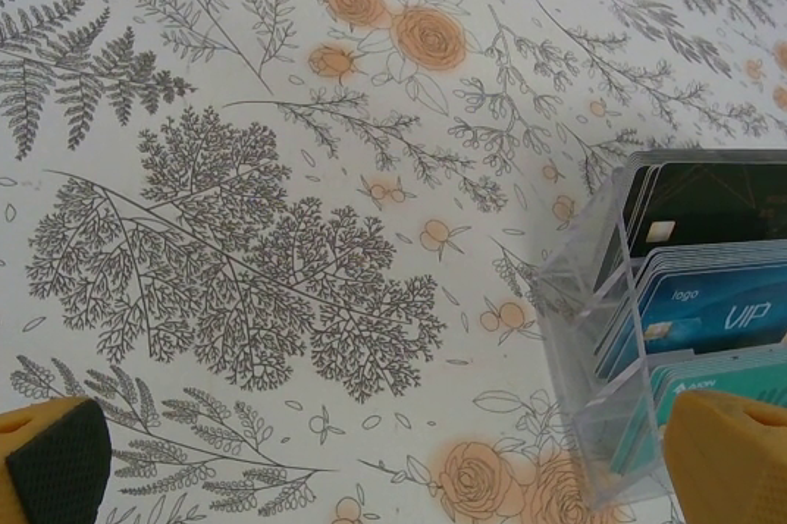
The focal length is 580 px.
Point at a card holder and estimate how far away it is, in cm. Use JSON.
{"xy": [599, 407], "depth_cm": 21.5}
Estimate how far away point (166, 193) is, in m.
0.225
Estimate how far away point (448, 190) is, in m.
0.262
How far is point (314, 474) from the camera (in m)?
0.202
